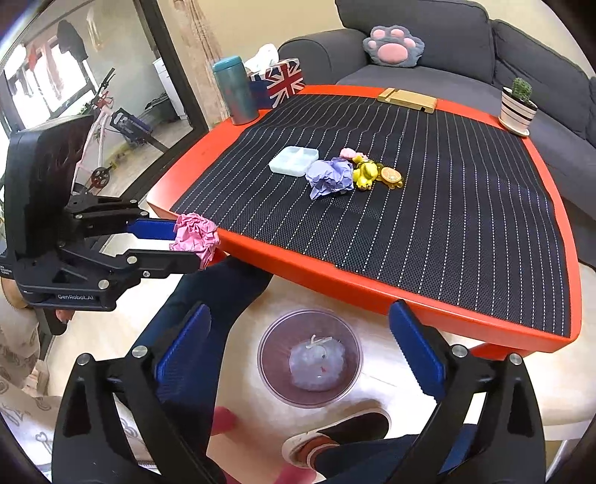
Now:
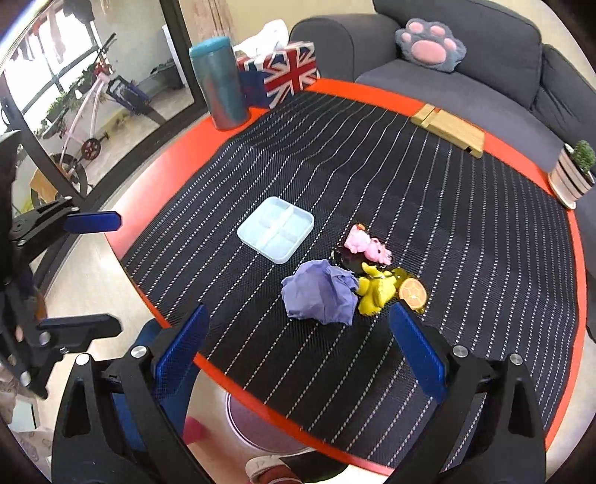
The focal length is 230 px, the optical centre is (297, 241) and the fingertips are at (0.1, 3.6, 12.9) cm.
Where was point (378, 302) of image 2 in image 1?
[368, 175]
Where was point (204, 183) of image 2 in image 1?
[236, 152]
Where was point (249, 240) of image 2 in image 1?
[277, 168]
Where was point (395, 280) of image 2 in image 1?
[377, 167]
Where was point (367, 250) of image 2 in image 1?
[354, 156]
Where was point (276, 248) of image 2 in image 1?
[296, 168]
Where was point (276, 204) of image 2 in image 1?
[292, 149]
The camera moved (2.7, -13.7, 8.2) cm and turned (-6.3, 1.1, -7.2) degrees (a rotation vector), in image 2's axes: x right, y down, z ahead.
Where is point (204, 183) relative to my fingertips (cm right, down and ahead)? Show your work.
Same point in image 1: (236, 152)
Lens distortion: too large to triangulate
Depth ≈ 27.5 cm
Right of the camera ≈ -12.1 cm
Down from the camera ≈ -7.5 cm
Offset = (right, down, depth) - fingertips = (-12.1, -7.5, 27.5) - (0.1, 3.6, 12.9) = (-12.2, -11.1, 14.6) cm
Between the fingers? no
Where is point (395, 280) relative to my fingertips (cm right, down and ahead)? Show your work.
Same point in image 1: (377, 167)
Lens distortion: too large to triangulate
Depth ≈ 16.5 cm
Right of the camera ≈ 7.6 cm
Down from the camera ≈ 3.1 cm
Offset = (right, down, depth) - fingertips = (7.6, 3.1, 16.5) - (0.1, 3.6, 12.9) = (7.5, -0.5, 3.6) cm
Between the fingers? no
